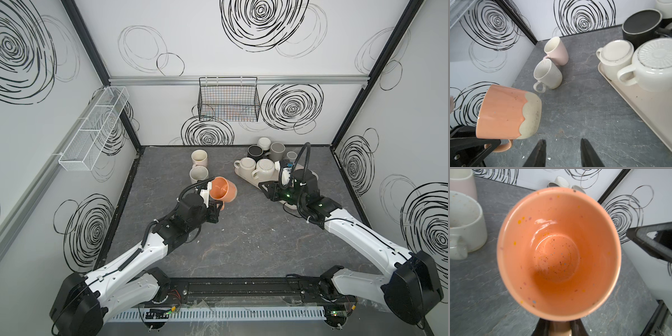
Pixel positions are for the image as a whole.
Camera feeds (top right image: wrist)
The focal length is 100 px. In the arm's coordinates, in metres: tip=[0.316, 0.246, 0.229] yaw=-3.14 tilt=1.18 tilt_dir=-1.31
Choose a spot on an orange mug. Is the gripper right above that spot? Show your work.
Orange mug: at (508, 115)
Where the gripper would land: (609, 157)
Gap right in the image ≈ -0.101 m
Gap up in the image ≈ 0.047 m
Image right, in the arm's axes = (cos(yaw), sin(yaw)) = (cos(-3.14), sin(-3.14)) = (-1.000, -0.002)
Image up, in the arm's axes = (-sin(yaw), cos(yaw)) = (0.002, -1.000)
Move = gap right * image right + gap up * image up = -0.101 * (-1.000, -0.002) + 0.047 * (0.002, -1.000) = (0.101, -0.047) m
New position = tip + move = (0.316, 0.246) + (0.101, -0.047) = (0.417, 0.199) m
Distance to move = sqrt(0.101^2 + (-0.047)^2) = 0.111 m
Lined up (within 0.02 m)? 0.111 >= 0.02, so no
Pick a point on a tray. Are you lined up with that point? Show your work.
Tray: at (658, 115)
Where the gripper would land: (609, 157)
Gap right in the image ≈ 0.124 m
Gap up in the image ≈ 0.071 m
Image right, in the arm's axes = (cos(yaw), sin(yaw)) = (cos(-3.14), sin(-3.14)) = (-1.000, -0.002)
Image up, in the arm's axes = (-sin(yaw), cos(yaw)) = (0.002, -1.000)
Move = gap right * image right + gap up * image up = 0.124 * (-1.000, -0.002) + 0.071 * (0.002, -1.000) = (-0.124, -0.071) m
New position = tip + move = (0.316, 0.246) + (-0.124, -0.071) = (0.192, 0.175) m
Distance to move = sqrt((-0.124)^2 + (-0.071)^2) = 0.143 m
Lined up (within 0.02 m)? 0.143 >= 0.02, so no
